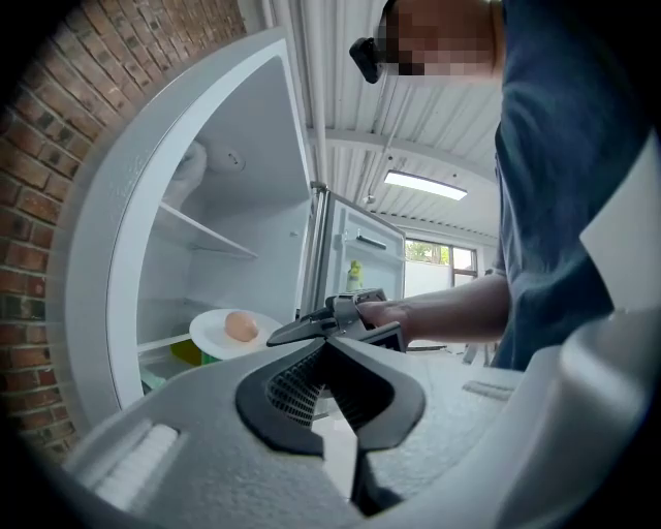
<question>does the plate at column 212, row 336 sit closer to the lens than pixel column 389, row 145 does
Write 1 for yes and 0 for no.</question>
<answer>1</answer>
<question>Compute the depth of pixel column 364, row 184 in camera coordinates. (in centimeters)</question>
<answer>I'd estimate 264.1 cm.</answer>
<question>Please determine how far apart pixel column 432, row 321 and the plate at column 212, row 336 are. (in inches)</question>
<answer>About 11.5 in apart.</answer>
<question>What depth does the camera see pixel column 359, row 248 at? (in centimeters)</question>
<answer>53.7 cm or so.</answer>
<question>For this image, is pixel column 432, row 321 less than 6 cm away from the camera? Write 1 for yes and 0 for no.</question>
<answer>0</answer>
